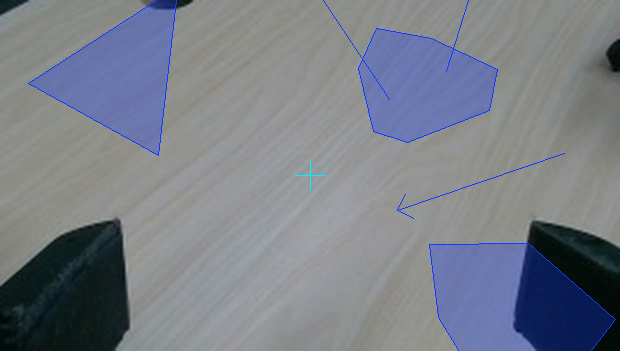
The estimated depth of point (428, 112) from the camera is 14 inches.
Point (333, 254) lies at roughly 11 inches from the camera.
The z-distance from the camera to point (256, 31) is 16 inches.
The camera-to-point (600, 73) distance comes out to 16 inches.
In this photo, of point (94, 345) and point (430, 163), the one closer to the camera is point (94, 345).
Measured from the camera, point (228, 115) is 14 inches away.
